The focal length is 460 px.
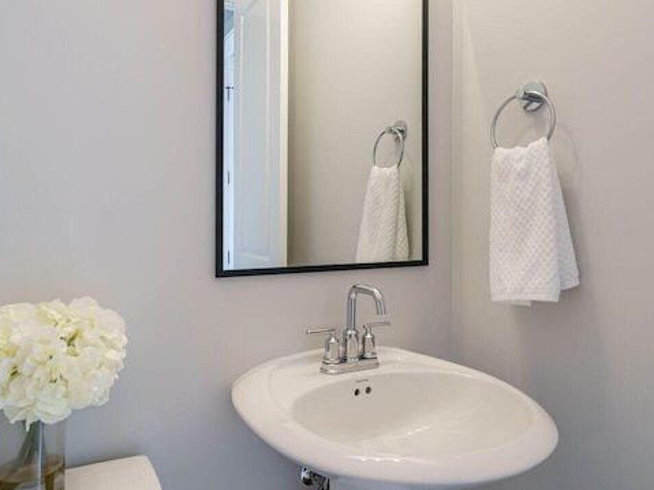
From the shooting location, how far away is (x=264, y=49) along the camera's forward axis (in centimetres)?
108

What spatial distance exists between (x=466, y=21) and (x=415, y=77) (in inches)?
9.3

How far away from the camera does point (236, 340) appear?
107cm

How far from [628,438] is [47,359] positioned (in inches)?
44.7

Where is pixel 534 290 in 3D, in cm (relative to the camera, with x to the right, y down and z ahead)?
(46, 10, 105)

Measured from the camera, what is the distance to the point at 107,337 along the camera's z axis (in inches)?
31.0

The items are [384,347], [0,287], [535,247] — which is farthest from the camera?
[384,347]

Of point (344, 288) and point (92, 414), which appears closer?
point (92, 414)

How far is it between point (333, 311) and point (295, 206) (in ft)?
0.94

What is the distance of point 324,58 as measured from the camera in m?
1.19

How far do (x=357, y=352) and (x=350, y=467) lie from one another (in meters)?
0.45

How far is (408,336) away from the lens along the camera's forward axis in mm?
1331

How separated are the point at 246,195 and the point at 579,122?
79 cm

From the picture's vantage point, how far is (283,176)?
45.3 inches

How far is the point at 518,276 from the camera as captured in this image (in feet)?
3.58

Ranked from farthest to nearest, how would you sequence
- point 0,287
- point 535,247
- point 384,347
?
point 384,347 > point 535,247 > point 0,287

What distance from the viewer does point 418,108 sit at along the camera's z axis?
133 cm

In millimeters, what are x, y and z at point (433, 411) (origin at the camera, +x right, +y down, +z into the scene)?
(251, 391, 1128)

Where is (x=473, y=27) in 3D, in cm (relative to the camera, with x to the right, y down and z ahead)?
(43, -63, 132)

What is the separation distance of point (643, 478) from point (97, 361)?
1092 millimetres

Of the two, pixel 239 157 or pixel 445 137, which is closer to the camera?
pixel 239 157

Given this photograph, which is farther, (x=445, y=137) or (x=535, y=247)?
(x=445, y=137)

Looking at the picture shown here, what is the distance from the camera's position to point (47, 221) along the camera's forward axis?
2.85ft
